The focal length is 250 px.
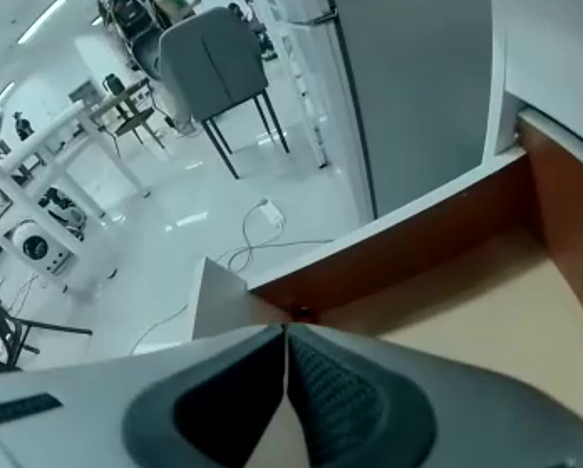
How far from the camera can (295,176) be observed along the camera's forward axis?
4.306 feet

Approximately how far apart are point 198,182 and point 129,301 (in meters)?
0.869

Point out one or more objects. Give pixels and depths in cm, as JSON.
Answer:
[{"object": "drawer", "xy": [431, 242], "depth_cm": 26.3}]

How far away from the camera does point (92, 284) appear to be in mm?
1334

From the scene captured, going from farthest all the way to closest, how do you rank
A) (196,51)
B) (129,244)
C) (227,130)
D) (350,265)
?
(227,130) → (129,244) → (196,51) → (350,265)

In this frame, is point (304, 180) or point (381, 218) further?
point (304, 180)

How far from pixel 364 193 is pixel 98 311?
1.472 meters

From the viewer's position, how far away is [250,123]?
1.914 metres

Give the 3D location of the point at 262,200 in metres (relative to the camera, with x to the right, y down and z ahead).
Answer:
(-0.152, -0.172, 1.289)

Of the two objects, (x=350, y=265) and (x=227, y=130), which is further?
(x=227, y=130)

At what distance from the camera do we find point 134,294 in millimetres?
1170

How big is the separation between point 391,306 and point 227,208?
1170 mm

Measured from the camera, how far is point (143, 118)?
213.0 cm

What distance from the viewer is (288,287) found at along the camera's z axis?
30.1 centimetres

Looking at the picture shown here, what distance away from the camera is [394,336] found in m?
0.276

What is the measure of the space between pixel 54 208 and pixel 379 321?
246.1 centimetres

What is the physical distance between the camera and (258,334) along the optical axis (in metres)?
0.104

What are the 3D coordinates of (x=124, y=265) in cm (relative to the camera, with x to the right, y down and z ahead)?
(-98.1, 21.0, 133.8)
